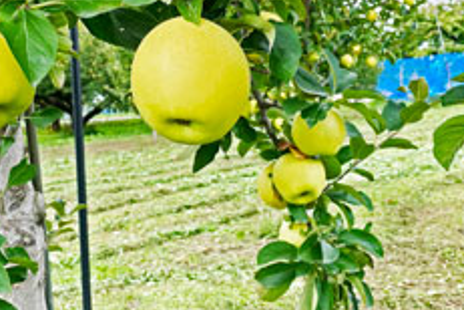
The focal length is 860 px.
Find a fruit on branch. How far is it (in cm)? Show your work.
Pixel: (189, 81)
Opposite edges: (165, 21), (213, 139)
Span in pixels = sqrt((213 - 165)**2 + (139 - 21)**2) = 127 px
Physical span ~ 9.5 cm
Distance = focal length * physical span / span in pixels = 860 * 9.5 / 127 = 64.3 cm
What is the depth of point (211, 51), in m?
0.63
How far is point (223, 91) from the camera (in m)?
0.64
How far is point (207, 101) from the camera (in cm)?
63.4
